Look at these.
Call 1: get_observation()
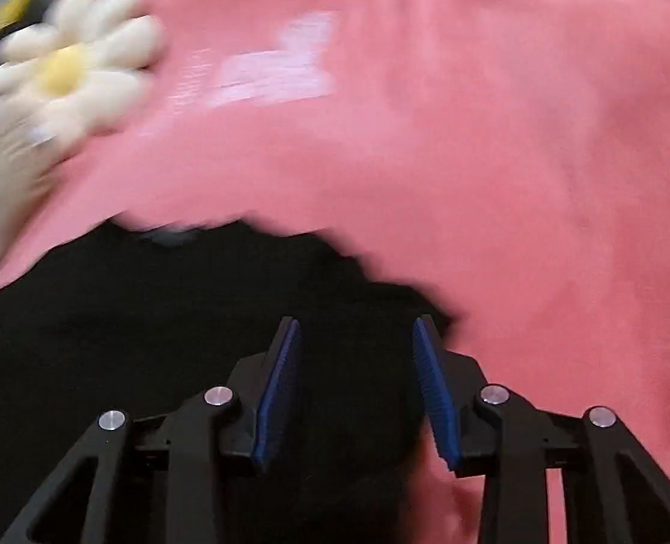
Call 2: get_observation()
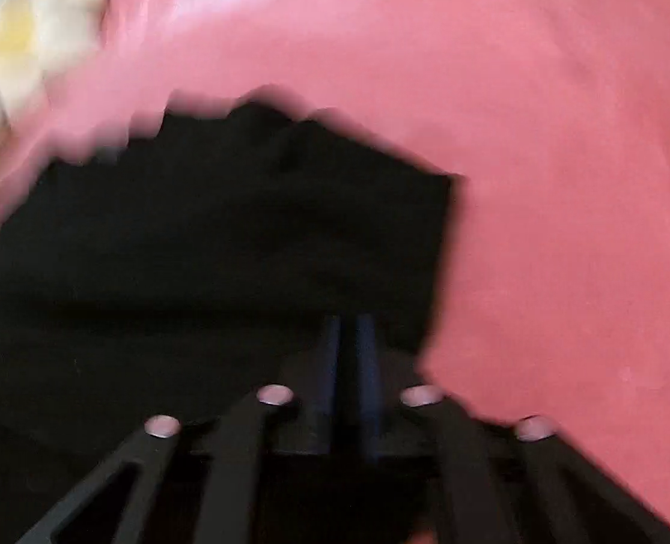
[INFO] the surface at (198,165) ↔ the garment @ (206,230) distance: 4.0 cm.
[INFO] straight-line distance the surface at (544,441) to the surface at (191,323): 12.3 cm.
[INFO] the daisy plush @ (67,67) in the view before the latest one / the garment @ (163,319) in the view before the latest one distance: 76.3 cm.
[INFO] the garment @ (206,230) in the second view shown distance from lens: 13.7 cm.
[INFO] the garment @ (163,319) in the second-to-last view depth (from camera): 21.1 cm.
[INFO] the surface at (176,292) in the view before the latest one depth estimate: 22.4 cm.
